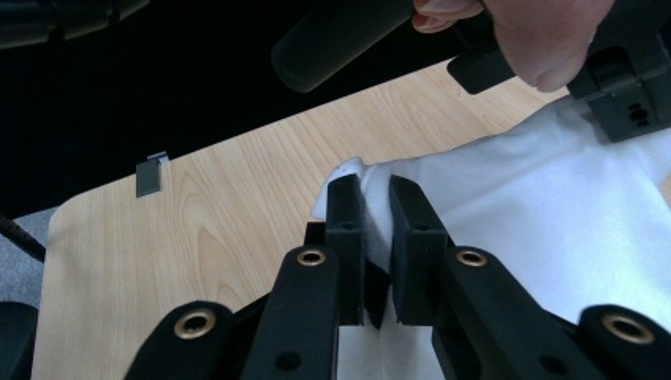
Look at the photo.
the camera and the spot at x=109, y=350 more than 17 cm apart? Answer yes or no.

Yes.

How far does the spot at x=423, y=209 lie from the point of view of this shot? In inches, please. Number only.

3.3

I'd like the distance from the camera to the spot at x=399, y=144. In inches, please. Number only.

12.7

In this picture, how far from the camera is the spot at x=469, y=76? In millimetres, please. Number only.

120

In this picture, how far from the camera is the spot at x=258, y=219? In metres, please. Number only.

0.281

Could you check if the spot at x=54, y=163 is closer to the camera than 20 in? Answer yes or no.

No.

